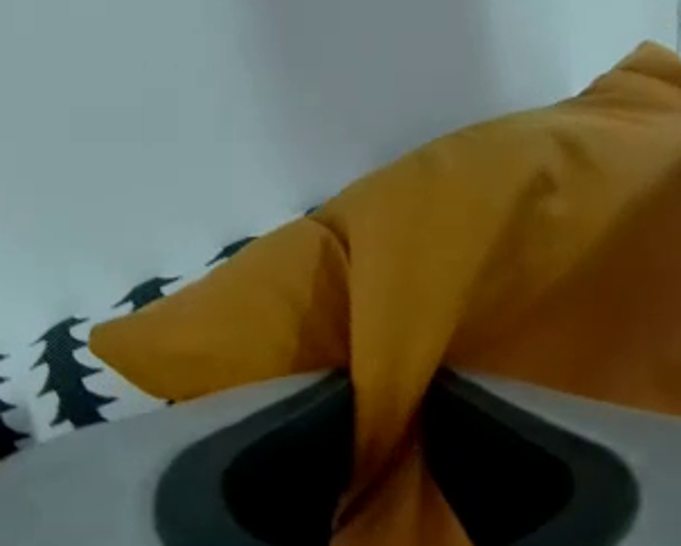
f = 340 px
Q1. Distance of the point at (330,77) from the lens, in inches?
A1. The camera is 8.6 inches from the point at (330,77).

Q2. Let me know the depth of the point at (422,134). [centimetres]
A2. It's 27.2 centimetres away.

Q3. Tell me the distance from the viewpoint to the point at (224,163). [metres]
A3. 0.215 metres from the camera.

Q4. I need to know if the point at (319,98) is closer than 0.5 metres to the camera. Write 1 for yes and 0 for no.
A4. 1

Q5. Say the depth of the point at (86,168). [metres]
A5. Roughly 0.179 metres from the viewpoint.

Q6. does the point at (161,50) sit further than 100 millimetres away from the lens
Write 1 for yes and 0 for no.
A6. 1

